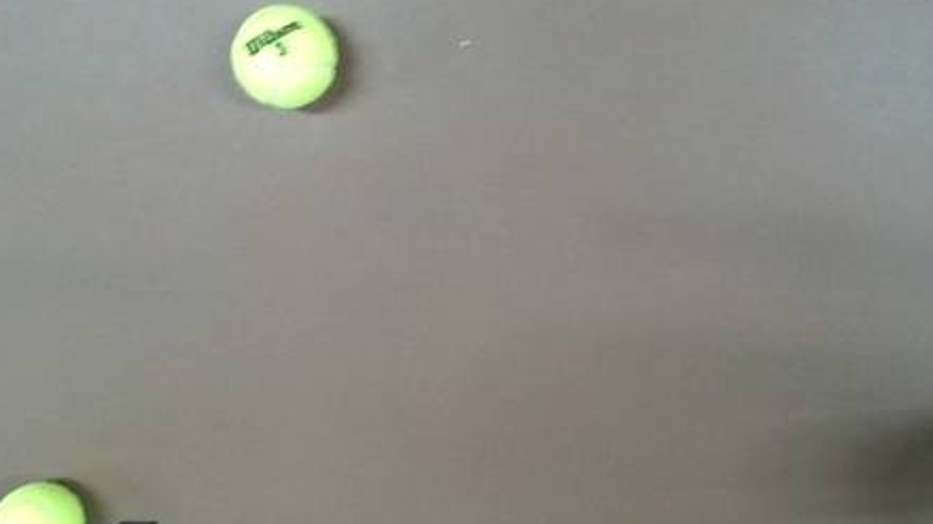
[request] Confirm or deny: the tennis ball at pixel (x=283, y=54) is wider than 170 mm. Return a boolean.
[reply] false
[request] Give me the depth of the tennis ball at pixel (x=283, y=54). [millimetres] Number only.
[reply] 540
